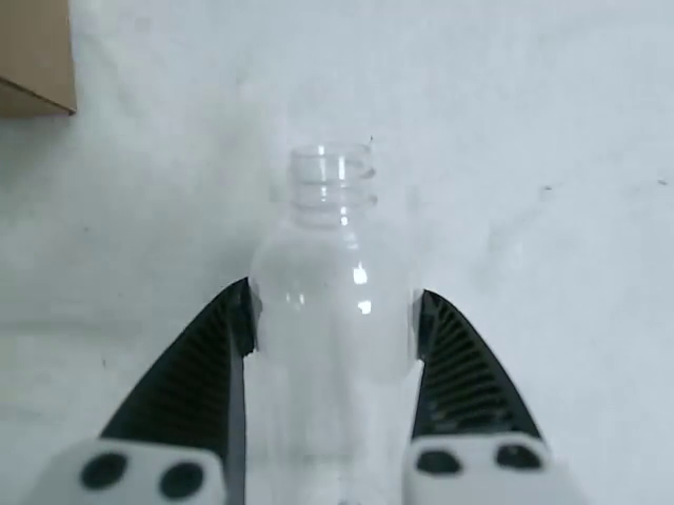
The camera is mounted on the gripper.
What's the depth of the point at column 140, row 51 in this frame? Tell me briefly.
About 15.3 centimeters.
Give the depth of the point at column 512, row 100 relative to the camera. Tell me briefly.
Maybe 16.4 centimeters.
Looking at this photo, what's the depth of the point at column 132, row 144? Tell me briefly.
Depth: 15.4 centimeters.
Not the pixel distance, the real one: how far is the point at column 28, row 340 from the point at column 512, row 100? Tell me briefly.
18.0 centimeters
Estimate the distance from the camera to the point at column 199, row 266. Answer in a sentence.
It's about 15.8 centimeters away.
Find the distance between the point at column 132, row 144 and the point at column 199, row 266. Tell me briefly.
About 4.5 centimeters, straight-line.
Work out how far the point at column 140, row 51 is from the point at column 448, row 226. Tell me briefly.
~11.6 centimeters
